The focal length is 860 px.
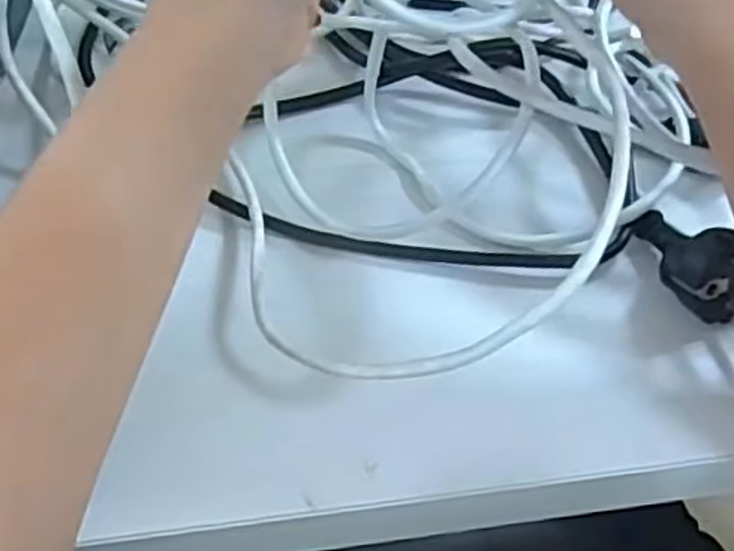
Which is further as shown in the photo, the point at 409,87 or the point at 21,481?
the point at 409,87

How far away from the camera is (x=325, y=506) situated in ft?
0.93

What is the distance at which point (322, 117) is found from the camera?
0.41 meters

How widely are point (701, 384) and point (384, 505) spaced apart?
12.2 cm

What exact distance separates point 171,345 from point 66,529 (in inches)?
3.09

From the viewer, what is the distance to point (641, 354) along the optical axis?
32.0cm

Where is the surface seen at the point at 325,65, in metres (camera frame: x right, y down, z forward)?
(-0.021, -0.110, 0.442)

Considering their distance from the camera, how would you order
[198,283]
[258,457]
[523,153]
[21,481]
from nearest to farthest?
1. [21,481]
2. [258,457]
3. [198,283]
4. [523,153]

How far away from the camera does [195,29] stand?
23.2 centimetres

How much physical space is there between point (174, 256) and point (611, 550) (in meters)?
0.28

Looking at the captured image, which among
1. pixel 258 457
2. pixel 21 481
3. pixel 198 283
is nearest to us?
pixel 21 481

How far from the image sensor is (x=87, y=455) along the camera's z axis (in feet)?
0.83

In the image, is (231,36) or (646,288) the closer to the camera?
(231,36)

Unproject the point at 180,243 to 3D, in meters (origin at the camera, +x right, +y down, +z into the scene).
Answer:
(-0.054, -0.010, 0.259)

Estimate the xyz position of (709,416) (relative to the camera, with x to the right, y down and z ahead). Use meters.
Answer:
(0.121, 0.049, 0.307)

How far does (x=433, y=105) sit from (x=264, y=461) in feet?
0.66

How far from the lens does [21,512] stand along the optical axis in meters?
0.23

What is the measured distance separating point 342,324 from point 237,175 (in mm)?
85

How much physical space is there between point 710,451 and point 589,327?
59 mm

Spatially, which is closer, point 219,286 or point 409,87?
point 219,286

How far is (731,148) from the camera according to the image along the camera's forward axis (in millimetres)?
260

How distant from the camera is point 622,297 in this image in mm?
336

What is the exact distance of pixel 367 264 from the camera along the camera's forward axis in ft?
1.15
